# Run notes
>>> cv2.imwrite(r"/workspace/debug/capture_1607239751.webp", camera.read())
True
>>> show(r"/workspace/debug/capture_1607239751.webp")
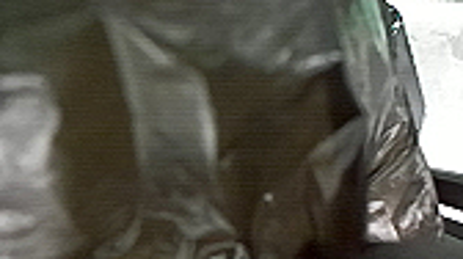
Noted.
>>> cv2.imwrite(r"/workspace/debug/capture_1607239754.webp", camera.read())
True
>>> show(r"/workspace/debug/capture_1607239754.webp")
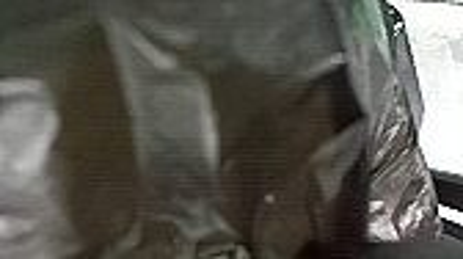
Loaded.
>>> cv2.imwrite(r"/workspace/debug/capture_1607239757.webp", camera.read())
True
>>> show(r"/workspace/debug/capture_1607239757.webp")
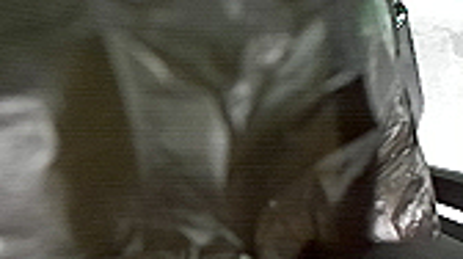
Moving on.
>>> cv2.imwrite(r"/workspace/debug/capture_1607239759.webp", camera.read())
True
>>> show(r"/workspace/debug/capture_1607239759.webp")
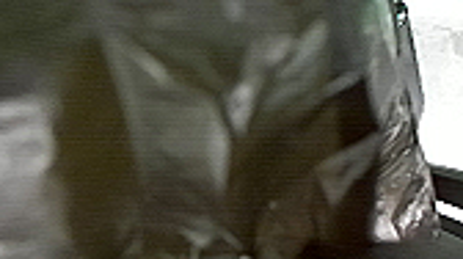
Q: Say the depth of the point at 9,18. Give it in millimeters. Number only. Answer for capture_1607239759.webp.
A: 88
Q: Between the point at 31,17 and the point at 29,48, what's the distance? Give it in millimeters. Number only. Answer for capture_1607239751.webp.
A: 11
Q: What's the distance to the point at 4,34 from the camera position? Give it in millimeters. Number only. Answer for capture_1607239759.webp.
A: 90
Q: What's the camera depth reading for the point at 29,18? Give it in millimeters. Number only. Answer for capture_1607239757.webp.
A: 99
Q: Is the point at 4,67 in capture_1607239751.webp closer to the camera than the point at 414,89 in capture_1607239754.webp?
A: yes
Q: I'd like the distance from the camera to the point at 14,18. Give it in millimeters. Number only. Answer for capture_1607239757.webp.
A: 98
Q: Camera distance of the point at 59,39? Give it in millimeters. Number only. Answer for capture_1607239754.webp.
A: 83
